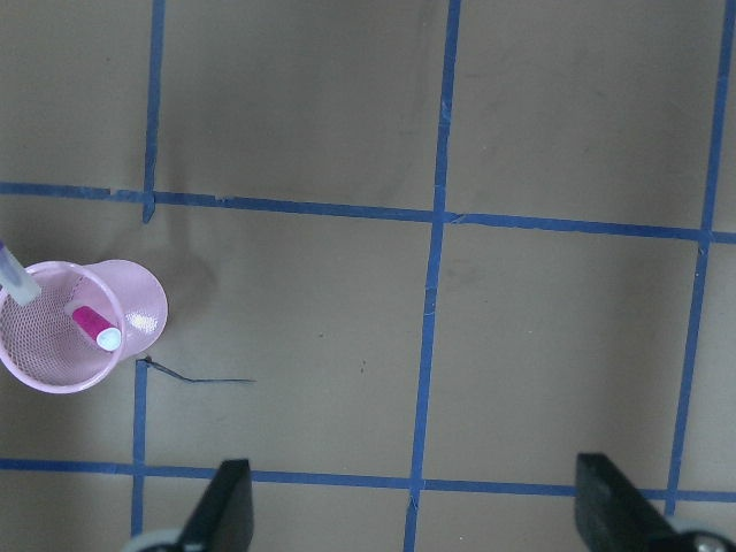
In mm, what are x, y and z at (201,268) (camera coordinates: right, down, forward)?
(-144, -6, 459)

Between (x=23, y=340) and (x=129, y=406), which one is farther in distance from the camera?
(x=129, y=406)

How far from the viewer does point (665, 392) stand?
0.48 metres

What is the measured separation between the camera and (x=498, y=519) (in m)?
0.49

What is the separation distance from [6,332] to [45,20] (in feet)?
0.85

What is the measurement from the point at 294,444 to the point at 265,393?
0.174 feet

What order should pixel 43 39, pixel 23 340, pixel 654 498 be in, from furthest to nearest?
1. pixel 654 498
2. pixel 43 39
3. pixel 23 340

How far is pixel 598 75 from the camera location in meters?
0.46

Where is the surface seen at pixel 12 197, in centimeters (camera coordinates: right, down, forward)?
(-30.1, -6.6, 44.7)

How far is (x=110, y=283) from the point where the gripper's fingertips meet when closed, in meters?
0.29

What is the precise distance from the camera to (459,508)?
0.49 meters

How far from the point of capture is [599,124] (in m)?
0.46

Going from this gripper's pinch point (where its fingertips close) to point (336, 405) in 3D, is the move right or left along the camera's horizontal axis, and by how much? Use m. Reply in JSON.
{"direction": "left", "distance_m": 0.042}

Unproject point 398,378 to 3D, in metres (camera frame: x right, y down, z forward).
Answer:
(0.025, 0.091, 0.474)

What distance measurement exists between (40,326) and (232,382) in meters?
0.15

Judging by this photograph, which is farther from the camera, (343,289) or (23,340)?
(343,289)

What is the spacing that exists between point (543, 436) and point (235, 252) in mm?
319

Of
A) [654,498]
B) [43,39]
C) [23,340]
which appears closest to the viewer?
[23,340]

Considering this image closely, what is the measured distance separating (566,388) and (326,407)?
0.22 meters

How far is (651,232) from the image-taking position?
1.539 feet

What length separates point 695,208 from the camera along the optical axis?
469mm

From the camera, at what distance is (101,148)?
446mm

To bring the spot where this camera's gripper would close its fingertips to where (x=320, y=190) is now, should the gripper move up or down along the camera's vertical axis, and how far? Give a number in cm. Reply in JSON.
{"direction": "up", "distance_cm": 13.1}

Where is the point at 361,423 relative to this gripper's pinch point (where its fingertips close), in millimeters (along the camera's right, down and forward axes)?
(-20, 74, 316)

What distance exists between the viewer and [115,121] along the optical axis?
445 mm

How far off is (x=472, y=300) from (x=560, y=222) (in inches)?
4.04

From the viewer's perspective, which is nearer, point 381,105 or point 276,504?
point 381,105
